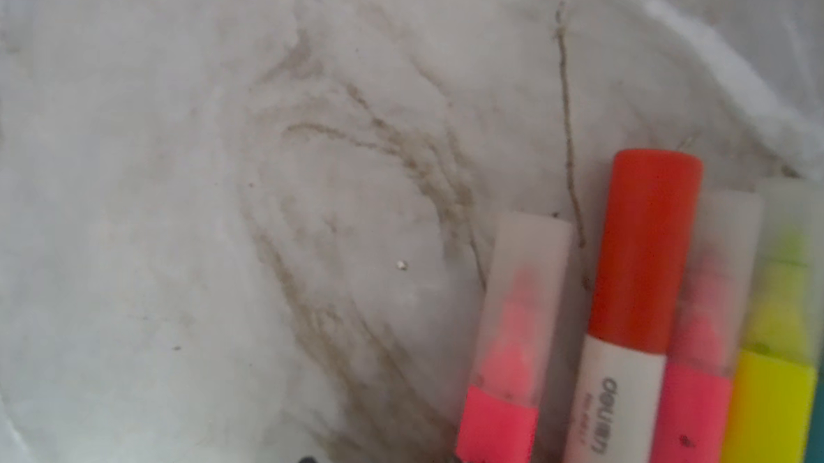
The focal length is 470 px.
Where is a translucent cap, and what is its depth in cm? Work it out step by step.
Location: (727, 225)
Edge pixels: (686, 273), (748, 286)
Size in the image = sqrt((748 - 686)^2 + (286 - 273)^2) = 63 px
Actual size ≈ 1.3 cm
Depth = focal length * actual size / size in the image = 470 * 1.3 / 63 = 9.7 cm
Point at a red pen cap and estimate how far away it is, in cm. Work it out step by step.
Location: (657, 178)
Edge pixels: (625, 347), (661, 150)
Size in the image = sqrt((661 - 625)^2 + (347 - 150)^2) = 200 px
Actual size ≈ 3.8 cm
Depth = focal length * actual size / size in the image = 470 * 3.8 / 200 = 8.9 cm
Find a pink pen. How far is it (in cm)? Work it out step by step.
Location: (532, 248)
Edge pixels: (474, 370), (543, 383)
Size in the image = sqrt((543 - 474)^2 + (383 - 370)^2) = 70 px
Actual size ≈ 1.4 cm
Depth = focal length * actual size / size in the image = 470 * 1.4 / 70 = 9.4 cm
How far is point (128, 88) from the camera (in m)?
0.104
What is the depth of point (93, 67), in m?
0.103
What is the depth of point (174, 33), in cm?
10.4
